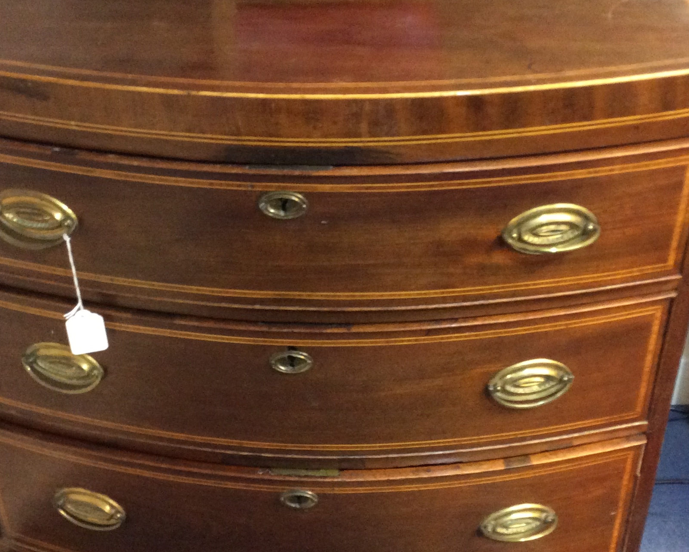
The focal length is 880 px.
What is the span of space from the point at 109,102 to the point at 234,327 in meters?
0.26

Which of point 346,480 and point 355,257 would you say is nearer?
point 355,257

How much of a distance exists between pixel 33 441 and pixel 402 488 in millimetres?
451

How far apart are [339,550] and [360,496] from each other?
0.34 ft

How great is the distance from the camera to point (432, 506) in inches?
41.4

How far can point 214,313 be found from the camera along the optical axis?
2.96ft

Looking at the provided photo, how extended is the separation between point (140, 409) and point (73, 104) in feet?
1.22

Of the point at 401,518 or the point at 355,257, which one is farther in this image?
the point at 401,518

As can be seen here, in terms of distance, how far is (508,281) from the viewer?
0.88 meters

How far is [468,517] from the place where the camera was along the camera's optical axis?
3.52 ft

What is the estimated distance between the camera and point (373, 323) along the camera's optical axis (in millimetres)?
906

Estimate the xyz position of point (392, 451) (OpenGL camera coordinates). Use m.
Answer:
(0.05, -0.20, -1.00)

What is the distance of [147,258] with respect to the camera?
0.87 metres

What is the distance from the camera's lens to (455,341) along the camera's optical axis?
3.02 ft

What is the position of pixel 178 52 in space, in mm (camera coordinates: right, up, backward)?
(-157, 211, -826)

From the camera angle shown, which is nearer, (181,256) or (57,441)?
(181,256)

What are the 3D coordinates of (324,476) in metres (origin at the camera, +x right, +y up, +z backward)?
(-0.02, -0.23, -1.02)

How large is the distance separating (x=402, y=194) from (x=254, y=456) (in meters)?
0.38

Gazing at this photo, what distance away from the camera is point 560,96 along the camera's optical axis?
77 cm

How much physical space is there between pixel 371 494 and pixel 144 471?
0.27m

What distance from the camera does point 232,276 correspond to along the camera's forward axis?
2.84 feet
